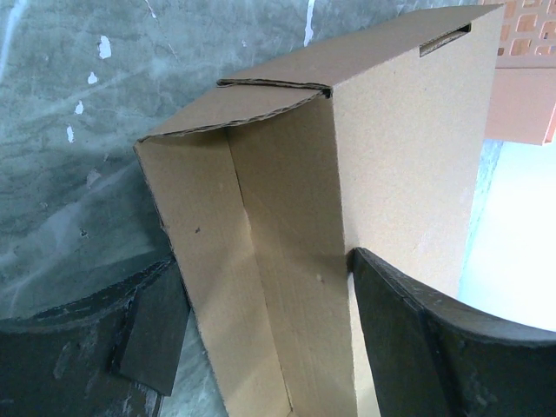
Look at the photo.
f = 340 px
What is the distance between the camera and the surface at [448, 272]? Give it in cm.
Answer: roughly 25.5cm
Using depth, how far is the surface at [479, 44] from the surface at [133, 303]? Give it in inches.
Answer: roughly 8.4in
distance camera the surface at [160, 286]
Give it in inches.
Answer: roughly 4.4in
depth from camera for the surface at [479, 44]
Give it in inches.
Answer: roughly 7.3in
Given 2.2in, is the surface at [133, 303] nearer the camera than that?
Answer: no
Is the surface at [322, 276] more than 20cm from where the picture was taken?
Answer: no
